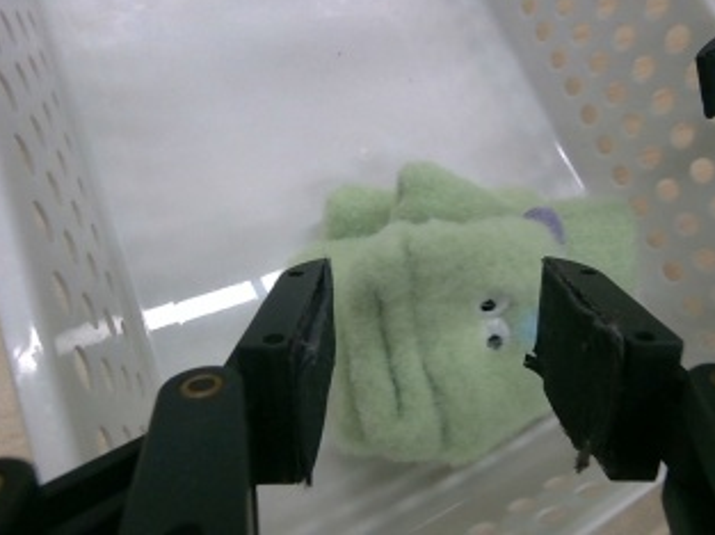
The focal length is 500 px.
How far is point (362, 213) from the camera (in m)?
0.163
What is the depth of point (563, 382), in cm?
8.8
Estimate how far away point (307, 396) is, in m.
0.076
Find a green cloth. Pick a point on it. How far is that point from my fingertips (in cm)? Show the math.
Where the fingertips would meet: pixel (442, 293), depth ≈ 11.4 cm
Green cloth: pixel (435, 245), depth ≈ 13.0 cm
Forward = object depth - fingertip depth = 13.0 - 11.4 = 1.6 cm
Right of the fingertips ≈ 0.0 cm
Down from the fingertips ≈ -1.1 cm
Straight-line distance = √(forward² + right² + down²) = √(1.6² + 0.0² + (-1.1)²) = 1.9 cm
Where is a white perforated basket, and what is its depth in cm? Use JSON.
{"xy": [170, 113], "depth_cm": 18.3}
